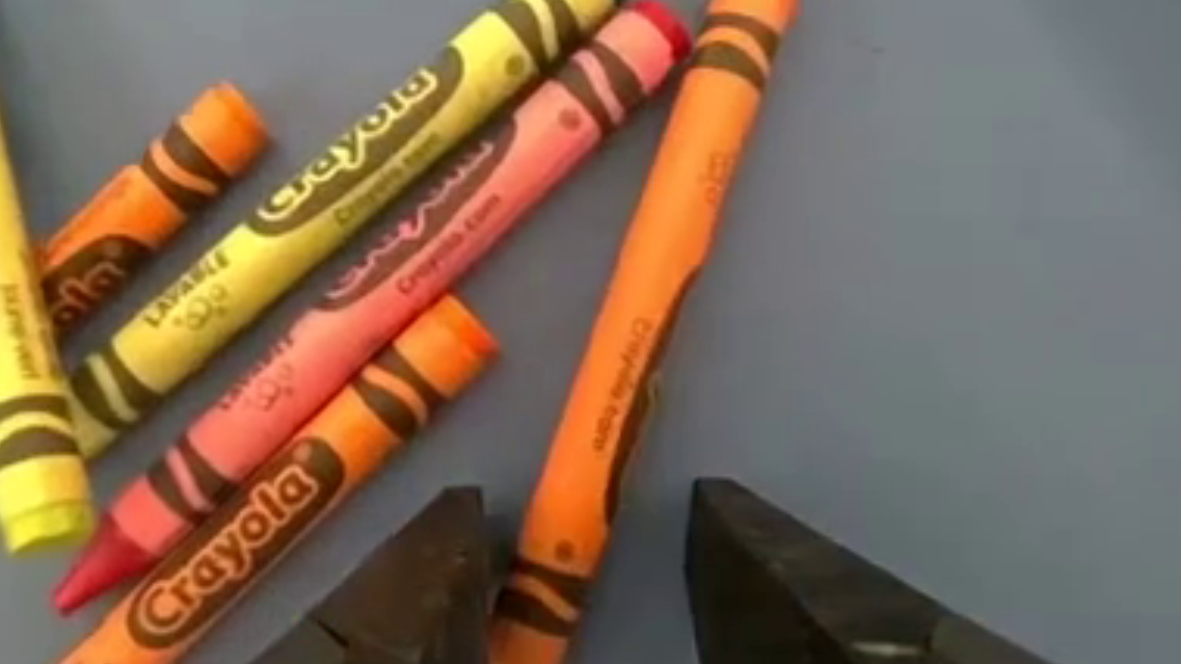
Q1. Is it wrong to say that the orange paper-wrapped crayon at column 157, row 191 sits right of the pink-red crayon at column 525, row 157 from the camera's point of view?
a. yes b. no
A1. a. yes

Q2. Would the pink-red crayon at column 525, row 157 have to shift left in the image to move horizontally toward the orange paper-wrapped crayon at column 157, row 191?
a. yes b. no
A2. a. yes

